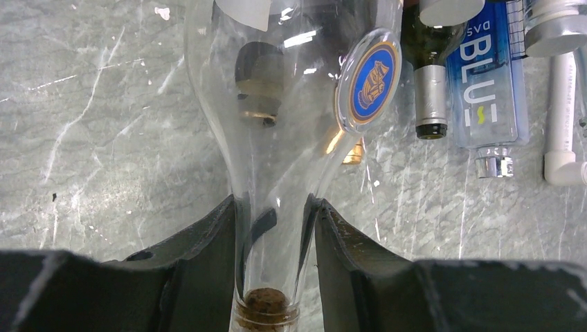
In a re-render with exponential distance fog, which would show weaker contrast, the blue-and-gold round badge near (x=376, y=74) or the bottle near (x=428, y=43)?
the bottle

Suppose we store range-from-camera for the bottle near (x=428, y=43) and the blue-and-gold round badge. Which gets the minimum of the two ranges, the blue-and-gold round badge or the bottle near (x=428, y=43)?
the blue-and-gold round badge

